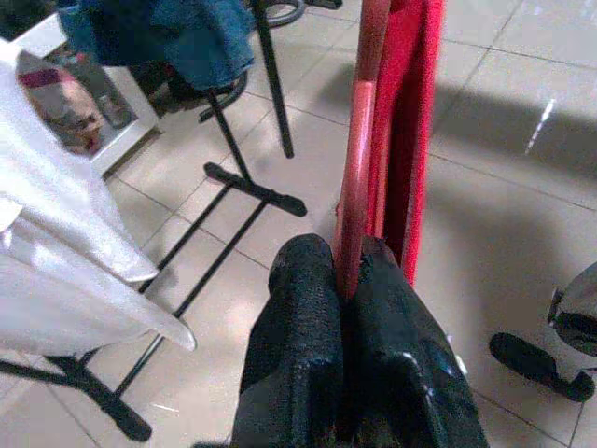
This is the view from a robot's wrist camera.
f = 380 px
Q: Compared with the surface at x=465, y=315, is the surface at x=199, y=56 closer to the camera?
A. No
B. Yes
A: B
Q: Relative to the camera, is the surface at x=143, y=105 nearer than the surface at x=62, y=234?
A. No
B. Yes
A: A
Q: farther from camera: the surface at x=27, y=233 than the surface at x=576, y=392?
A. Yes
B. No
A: B
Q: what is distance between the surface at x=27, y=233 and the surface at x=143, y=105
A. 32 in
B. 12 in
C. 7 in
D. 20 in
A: A
